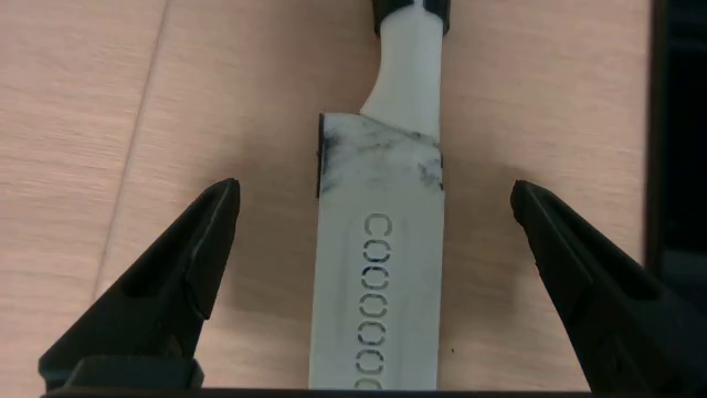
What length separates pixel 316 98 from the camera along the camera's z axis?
15.1 cm

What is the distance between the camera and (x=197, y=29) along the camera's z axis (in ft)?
0.500

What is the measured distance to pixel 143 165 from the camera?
14.5 cm

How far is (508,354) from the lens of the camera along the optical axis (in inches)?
5.56

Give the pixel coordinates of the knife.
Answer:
[381,231]

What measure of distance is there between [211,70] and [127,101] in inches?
1.42

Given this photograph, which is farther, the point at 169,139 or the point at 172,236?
the point at 169,139

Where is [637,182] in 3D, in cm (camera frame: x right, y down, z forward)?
(11.7, -0.6, 14.7)

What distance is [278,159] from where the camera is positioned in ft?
0.482

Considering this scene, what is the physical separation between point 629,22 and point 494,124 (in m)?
0.078

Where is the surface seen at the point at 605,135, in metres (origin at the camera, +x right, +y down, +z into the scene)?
(0.108, -0.026, 0.152)

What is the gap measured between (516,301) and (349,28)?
5.22 inches

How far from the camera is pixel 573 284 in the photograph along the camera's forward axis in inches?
3.62

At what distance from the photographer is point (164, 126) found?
14.8cm

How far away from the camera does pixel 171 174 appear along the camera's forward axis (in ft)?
0.478

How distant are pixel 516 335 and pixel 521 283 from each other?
0.81 inches

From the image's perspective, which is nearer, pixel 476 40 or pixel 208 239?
pixel 208 239
